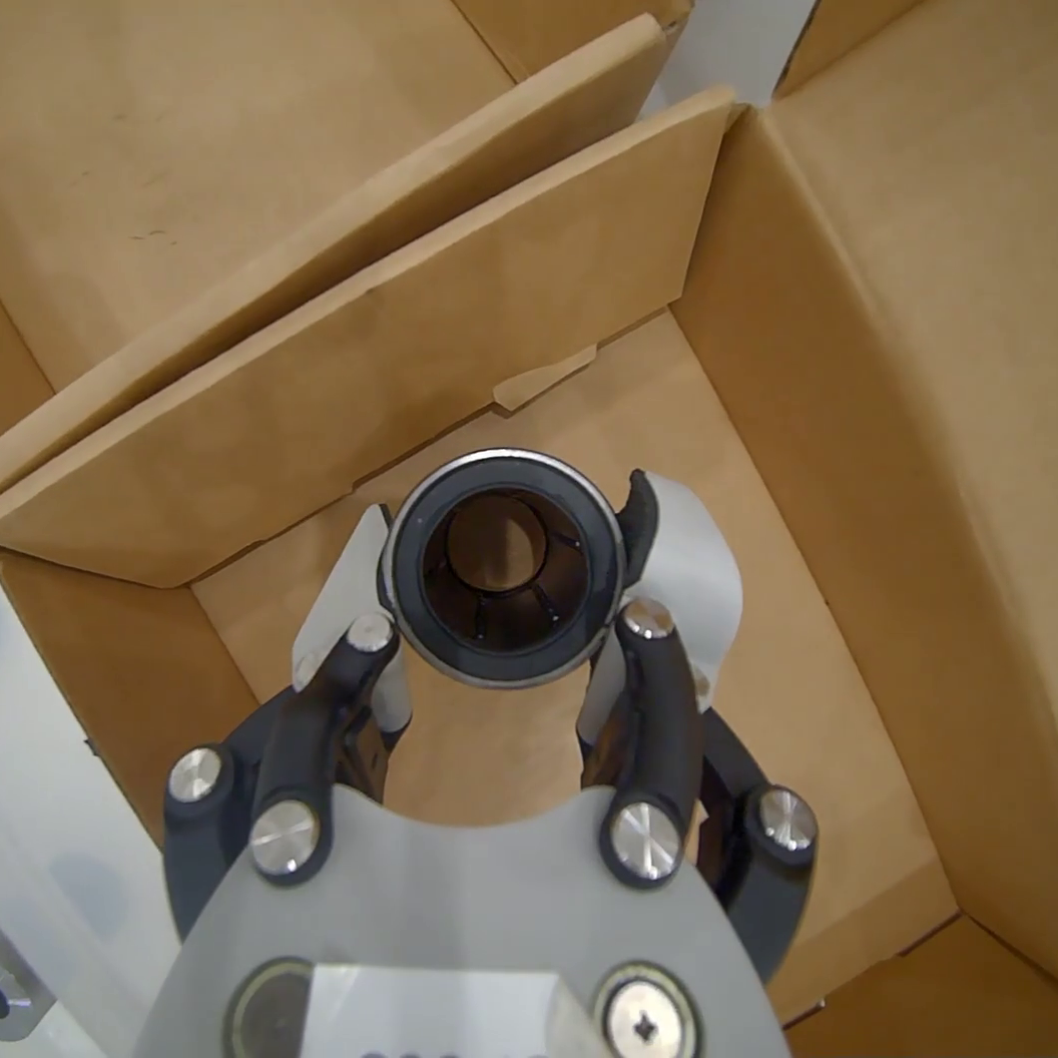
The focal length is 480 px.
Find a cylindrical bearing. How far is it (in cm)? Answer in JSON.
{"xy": [500, 571], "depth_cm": 16.7}
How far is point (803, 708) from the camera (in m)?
0.168
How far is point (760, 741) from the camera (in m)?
0.170
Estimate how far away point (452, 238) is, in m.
0.100
